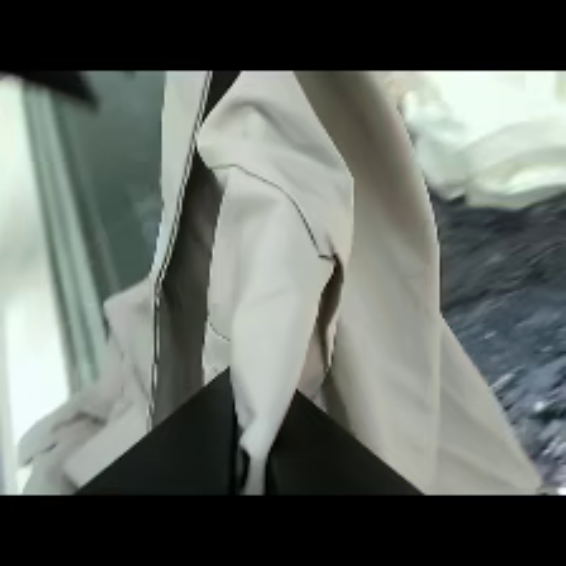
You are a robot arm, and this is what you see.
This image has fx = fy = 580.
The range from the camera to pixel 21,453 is 52.0 centimetres.
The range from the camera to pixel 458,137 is 46.2 centimetres.
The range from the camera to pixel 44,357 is 57.9 centimetres.
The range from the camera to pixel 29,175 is 81.6 centimetres.
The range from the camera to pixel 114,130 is 78.4 centimetres.
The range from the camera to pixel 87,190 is 72.2 centimetres.
